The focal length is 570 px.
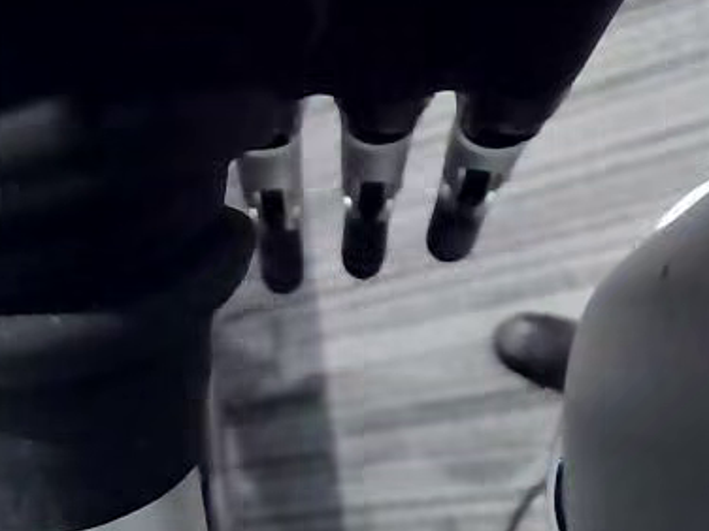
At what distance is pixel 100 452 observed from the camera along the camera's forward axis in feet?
0.188

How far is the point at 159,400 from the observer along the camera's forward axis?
61 mm

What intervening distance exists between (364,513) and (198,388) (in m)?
0.567

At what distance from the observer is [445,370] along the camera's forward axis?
57.5cm

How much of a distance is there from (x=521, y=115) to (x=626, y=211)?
48.8cm

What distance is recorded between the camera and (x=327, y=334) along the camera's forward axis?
0.631m

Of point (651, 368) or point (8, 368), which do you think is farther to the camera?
point (651, 368)

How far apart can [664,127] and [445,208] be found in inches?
18.34

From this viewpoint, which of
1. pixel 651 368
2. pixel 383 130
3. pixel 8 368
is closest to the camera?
pixel 8 368

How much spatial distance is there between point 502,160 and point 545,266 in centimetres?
44.5

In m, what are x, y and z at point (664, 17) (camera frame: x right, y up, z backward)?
(0.285, 0.224, -0.569)

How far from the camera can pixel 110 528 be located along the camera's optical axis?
0.196 feet

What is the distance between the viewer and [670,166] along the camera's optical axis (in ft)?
1.777

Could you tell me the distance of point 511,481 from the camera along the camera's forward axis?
531mm

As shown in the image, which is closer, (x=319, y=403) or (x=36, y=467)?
(x=36, y=467)

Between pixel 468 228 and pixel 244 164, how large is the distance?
0.273 ft

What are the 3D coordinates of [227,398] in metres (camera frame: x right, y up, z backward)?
(-0.154, -0.158, -0.663)

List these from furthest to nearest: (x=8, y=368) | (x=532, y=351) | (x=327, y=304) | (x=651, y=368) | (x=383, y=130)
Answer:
(x=327, y=304) > (x=532, y=351) > (x=651, y=368) > (x=383, y=130) > (x=8, y=368)

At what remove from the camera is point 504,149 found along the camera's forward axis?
135mm

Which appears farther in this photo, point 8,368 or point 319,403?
point 319,403

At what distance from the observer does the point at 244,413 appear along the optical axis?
650mm

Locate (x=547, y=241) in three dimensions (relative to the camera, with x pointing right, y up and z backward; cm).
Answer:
(18.7, 2.2, -56.5)

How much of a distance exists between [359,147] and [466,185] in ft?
0.105
